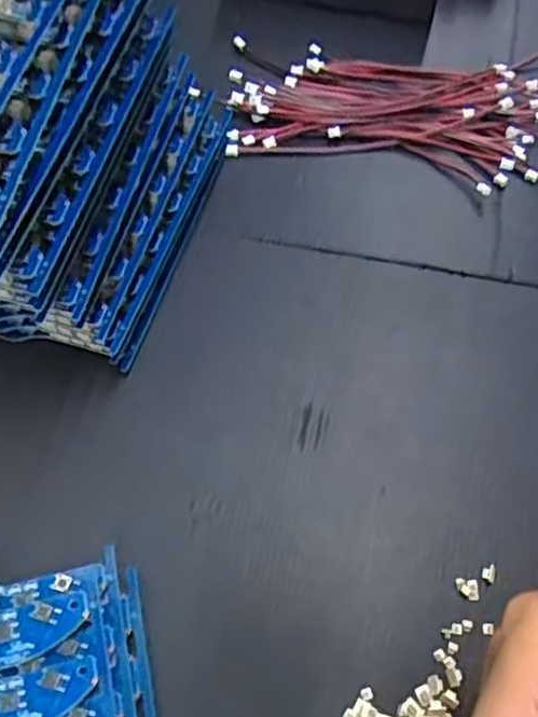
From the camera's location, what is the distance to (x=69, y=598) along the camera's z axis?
0.947ft

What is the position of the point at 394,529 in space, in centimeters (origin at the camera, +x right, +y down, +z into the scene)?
(6.0, 8.2, 32.1)

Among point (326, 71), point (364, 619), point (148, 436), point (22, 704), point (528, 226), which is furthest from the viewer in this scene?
point (326, 71)

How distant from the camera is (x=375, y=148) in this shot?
0.421 metres

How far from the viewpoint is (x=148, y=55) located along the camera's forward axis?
33.3cm

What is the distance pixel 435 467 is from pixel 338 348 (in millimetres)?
80

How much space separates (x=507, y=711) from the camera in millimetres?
163

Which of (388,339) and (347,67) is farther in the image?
(347,67)

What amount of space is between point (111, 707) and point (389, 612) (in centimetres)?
12.2

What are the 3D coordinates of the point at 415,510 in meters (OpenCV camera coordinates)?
(0.071, 0.073, 0.323)

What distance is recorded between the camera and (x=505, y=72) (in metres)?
0.436

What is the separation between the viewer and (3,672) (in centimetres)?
27.5

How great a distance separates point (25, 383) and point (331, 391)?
15.1 cm

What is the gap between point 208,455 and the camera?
0.346 m

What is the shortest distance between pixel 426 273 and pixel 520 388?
8.2cm

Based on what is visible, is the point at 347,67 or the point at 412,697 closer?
the point at 412,697

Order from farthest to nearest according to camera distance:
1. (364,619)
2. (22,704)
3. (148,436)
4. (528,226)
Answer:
(528,226) → (148,436) → (364,619) → (22,704)

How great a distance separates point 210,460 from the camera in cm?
34.5

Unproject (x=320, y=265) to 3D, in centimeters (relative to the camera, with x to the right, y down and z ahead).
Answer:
(3.0, -4.9, 38.7)

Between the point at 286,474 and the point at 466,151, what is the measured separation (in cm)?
22.2

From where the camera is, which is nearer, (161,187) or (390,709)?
(390,709)

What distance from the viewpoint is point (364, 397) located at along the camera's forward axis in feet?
1.153

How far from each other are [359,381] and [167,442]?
10.1 centimetres
